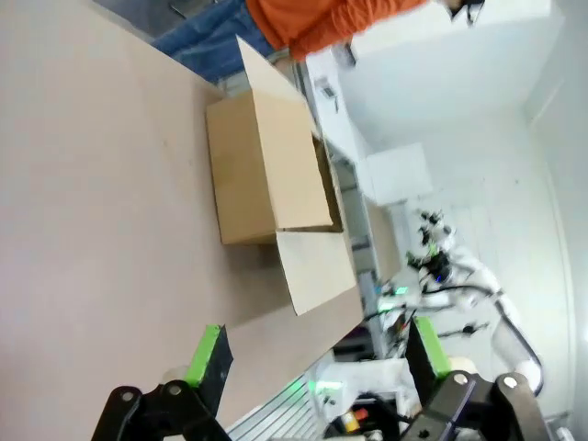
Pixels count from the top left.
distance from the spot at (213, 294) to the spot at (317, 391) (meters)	0.671
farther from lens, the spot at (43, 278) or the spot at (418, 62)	spot at (418, 62)
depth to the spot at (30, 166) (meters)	0.255
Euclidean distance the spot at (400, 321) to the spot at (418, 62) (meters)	1.814
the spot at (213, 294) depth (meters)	0.480
